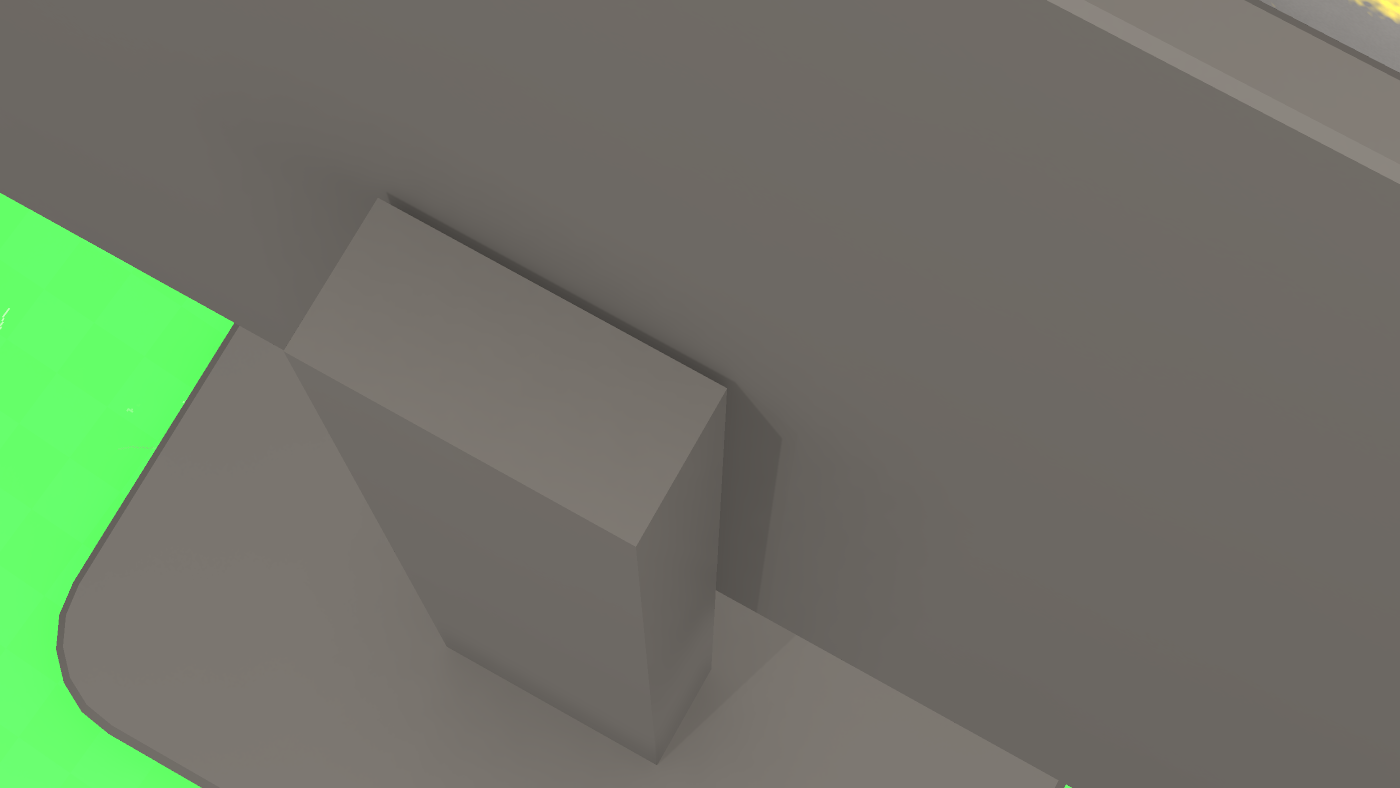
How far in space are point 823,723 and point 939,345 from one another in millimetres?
336

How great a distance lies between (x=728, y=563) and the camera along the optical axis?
0.520 metres

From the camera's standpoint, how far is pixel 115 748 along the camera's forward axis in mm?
655

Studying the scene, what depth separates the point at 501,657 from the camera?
0.608m

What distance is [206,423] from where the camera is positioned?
0.662 meters

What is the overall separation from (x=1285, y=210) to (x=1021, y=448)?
0.367ft

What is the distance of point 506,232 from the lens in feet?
1.243

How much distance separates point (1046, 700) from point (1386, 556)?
7.06 inches

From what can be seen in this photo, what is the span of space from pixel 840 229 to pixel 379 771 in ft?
1.210

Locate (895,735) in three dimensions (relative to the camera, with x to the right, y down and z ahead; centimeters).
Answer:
(4.4, 7.7, 64.6)

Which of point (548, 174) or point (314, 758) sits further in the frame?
point (314, 758)

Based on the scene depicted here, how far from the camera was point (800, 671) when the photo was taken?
2.130 ft

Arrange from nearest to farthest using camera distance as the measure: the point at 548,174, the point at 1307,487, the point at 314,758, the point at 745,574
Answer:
the point at 1307,487 < the point at 548,174 < the point at 745,574 < the point at 314,758

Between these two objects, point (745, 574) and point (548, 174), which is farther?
point (745, 574)

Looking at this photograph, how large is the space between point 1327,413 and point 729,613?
0.387m

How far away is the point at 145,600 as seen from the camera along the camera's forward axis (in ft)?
2.141

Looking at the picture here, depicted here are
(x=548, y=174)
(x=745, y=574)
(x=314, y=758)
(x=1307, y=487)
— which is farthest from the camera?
(x=314, y=758)

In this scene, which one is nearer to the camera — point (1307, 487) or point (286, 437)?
point (1307, 487)

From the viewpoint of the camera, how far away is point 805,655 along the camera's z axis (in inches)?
25.60

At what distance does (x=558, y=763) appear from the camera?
644mm

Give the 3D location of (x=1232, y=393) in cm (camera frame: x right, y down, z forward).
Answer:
(5.2, 0.0, 28.1)

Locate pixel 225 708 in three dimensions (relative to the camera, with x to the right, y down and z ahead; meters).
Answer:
(-0.107, 0.071, 0.647)

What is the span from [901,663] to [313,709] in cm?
17.9
